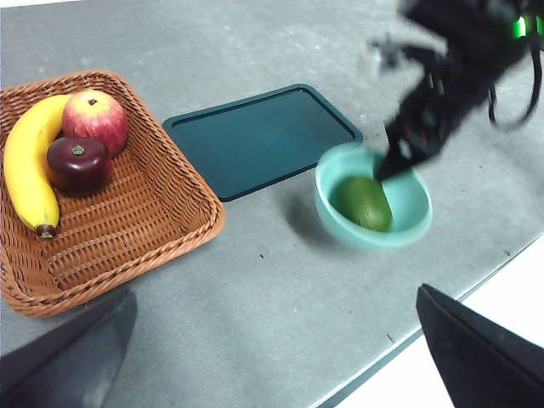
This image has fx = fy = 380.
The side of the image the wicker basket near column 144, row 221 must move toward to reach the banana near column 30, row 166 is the left.
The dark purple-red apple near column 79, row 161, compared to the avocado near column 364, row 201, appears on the left side in the image.
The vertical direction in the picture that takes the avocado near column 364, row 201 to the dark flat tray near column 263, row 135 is up.
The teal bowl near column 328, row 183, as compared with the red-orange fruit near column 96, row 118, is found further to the right in the image.
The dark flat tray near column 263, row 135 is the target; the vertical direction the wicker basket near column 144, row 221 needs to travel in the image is up.
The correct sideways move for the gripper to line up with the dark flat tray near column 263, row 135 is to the left.
